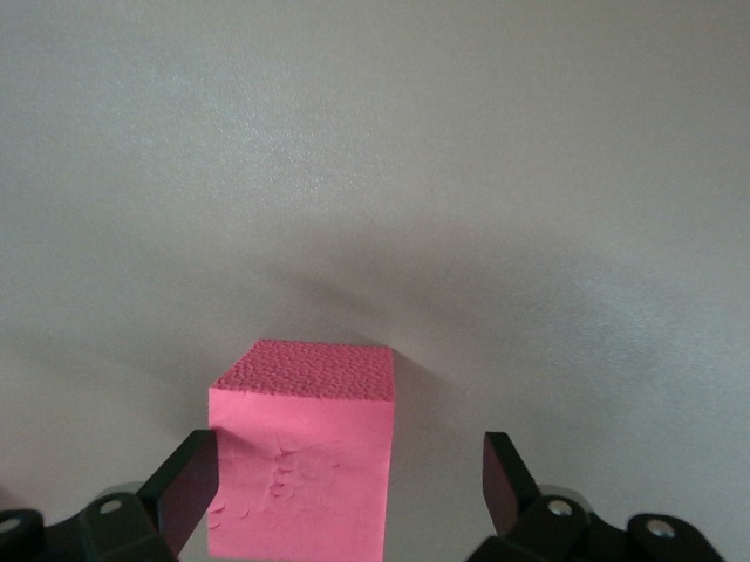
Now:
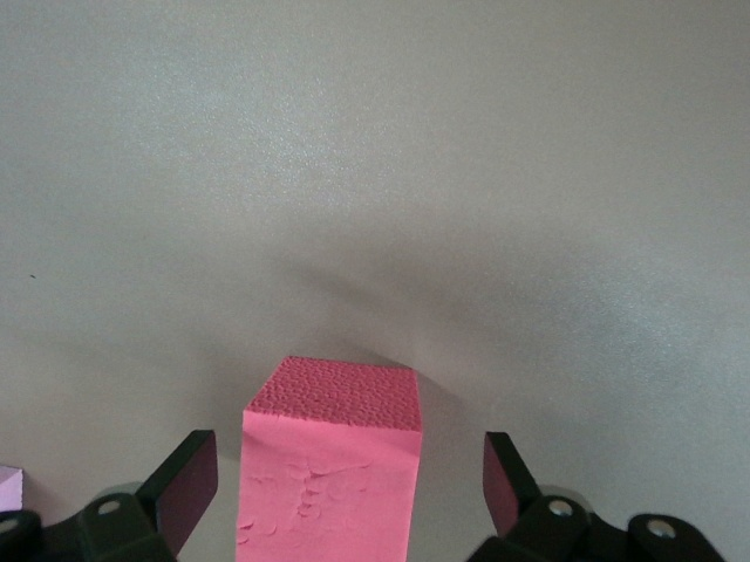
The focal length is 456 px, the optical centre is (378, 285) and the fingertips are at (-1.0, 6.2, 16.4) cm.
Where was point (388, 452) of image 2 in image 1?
[360, 425]
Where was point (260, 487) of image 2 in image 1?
[230, 467]
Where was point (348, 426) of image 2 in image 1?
[318, 400]
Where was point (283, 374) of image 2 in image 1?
[253, 355]
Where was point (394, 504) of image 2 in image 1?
[369, 479]
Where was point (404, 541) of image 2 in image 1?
[382, 518]
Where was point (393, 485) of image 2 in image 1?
[367, 459]
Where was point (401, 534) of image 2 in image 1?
[378, 510]
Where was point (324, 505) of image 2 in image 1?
[296, 483]
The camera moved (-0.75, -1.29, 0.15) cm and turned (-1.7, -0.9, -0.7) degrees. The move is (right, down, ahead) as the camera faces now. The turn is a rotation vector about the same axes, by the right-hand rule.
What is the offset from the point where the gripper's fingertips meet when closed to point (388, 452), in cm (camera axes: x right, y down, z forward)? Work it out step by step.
Same point in image 1: (360, 425)
Lens distortion: small
Without the rotation = (360, 425) rotated by (1.7, 0.9, 0.7) degrees = (366, 410)
Parallax in y = 410 - 452 = -42 px
Pixels from centre = 410 - 285 = 125 px
Depth = (focal length * move down - pixels from centre * move ahead) / parallax = (456 * (-1.29) - 125 * 0.15) / (-42) = (-588.24 - 18.75) / (-42) = -606.99 / (-42) = 14.5 cm
Right of the camera = (x - centre x) * depth / focal length = (388 - 378) * 14.5 / 456 = 0.3 cm
Down from the camera = (y - centre y) * depth / focal length = (452 - 285) * 14.5 / 456 = 5.3 cm
Offset = (right, down, depth) - fingertips = (0.3, 5.3, 14.5) - (-1.0, 6.2, 16.4) = (1.3, -0.9, -1.9) cm
If I closed now, would that point be between the fingertips? maybe
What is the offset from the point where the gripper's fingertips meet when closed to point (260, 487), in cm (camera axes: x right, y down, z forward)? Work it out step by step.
Same point in image 1: (230, 467)
Lens distortion: small
Without the rotation = (230, 467) rotated by (1.7, 0.9, 0.7) degrees = (237, 449)
Parallax in y = 449 - 487 = -38 px
Pixels from centre = 449 - 285 = 164 px
Depth = (focal length * move down - pixels from centre * move ahead) / parallax = (456 * (-1.29) - 164 * 0.15) / (-38) = (-588.24 - 24.6) / (-38) = -612.84 / (-38) = 16.1 cm
Right of the camera = (x - centre x) * depth / focal length = (260 - 378) * 16.1 / 456 = -4.2 cm
Down from the camera = (y - centre y) * depth / focal length = (487 - 285) * 16.1 / 456 = 7.1 cm
Offset = (right, down, depth) - fingertips = (-4.2, 7.1, 16.1) - (-1.0, 6.2, 16.4) = (-3.2, 0.9, -0.3) cm
If I closed now, would that point be between the fingertips? maybe
